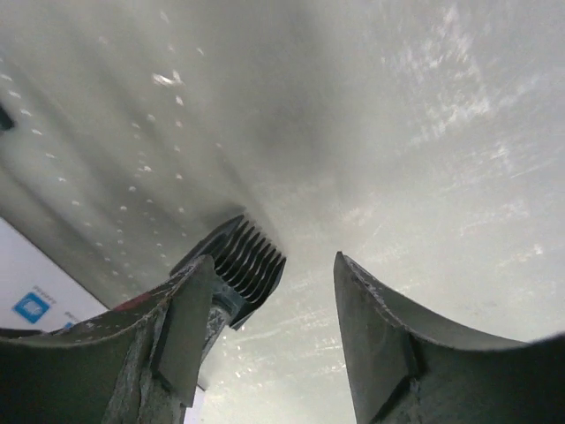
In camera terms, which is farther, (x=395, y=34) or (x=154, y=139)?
(x=154, y=139)

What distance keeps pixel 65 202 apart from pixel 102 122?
0.208 feet

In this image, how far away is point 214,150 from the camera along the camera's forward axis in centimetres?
17.4

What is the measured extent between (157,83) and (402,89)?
0.11m

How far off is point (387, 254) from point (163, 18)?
158 mm

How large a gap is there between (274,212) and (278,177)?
21 millimetres

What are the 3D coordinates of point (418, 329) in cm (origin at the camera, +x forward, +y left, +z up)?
(7.5, -3.0, -2.5)

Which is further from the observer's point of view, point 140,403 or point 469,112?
point 469,112

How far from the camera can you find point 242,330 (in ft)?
0.79

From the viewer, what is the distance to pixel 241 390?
0.28 metres

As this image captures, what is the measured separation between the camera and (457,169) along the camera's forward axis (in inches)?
6.30

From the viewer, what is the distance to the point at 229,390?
0.28m

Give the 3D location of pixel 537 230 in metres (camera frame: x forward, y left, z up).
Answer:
(0.170, -0.127, -0.008)

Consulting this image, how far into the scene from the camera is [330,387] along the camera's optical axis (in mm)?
259

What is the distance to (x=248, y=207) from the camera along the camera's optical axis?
188 mm

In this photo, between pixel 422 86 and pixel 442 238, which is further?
pixel 442 238

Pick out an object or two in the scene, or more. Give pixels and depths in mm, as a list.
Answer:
- ribbed black guard comb (248, 252): 183 mm

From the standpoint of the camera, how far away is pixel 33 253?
225 mm
